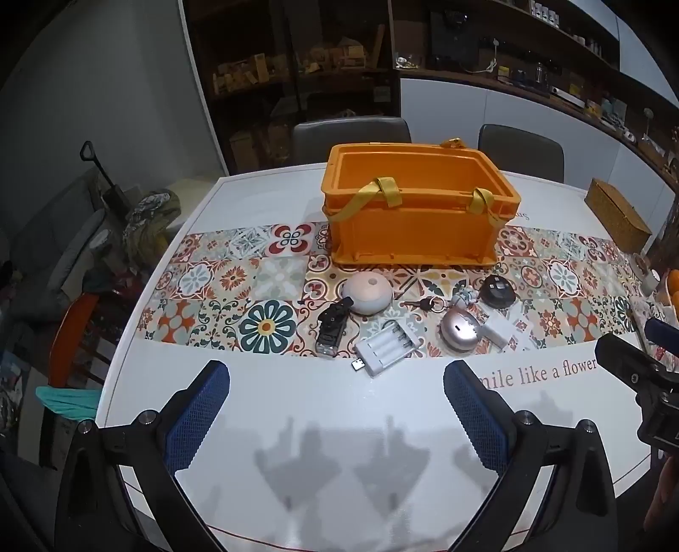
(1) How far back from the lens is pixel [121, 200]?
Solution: It's 128.3 centimeters away.
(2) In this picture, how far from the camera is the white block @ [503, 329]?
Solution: Estimated at 30.5 centimeters.
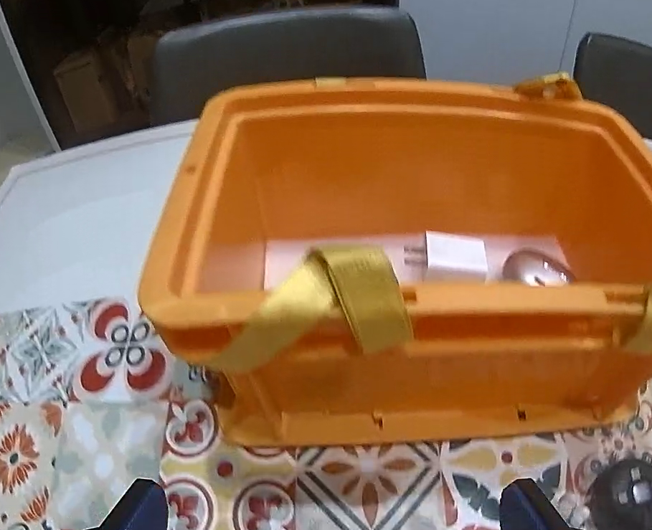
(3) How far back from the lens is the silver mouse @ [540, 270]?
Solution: It's 29.6 centimeters away.
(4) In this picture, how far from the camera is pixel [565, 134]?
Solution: Estimated at 28.0 centimeters.
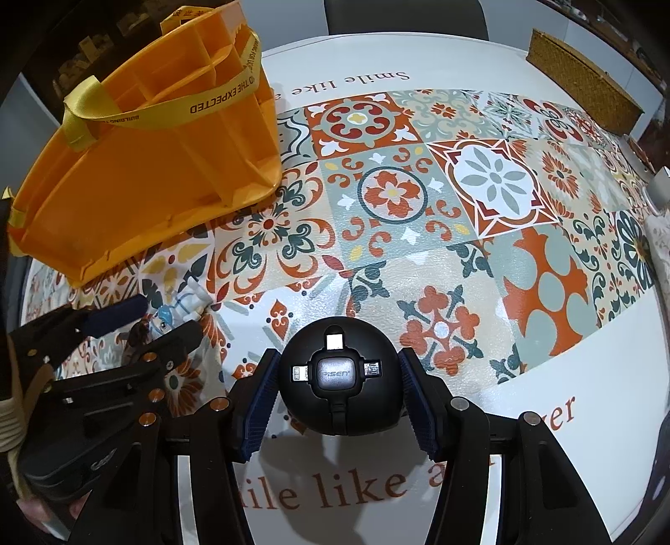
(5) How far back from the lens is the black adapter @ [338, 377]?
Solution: It's 9.7 centimeters away.
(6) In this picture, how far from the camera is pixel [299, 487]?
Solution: Estimated at 12.0 centimeters.
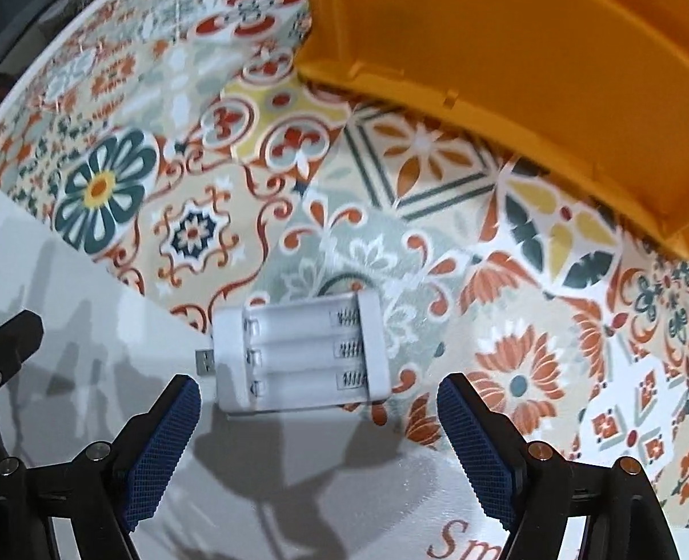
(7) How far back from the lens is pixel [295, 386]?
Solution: It's 14.8 centimeters away.
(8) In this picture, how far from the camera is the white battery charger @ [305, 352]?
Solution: Estimated at 15.0 centimeters.
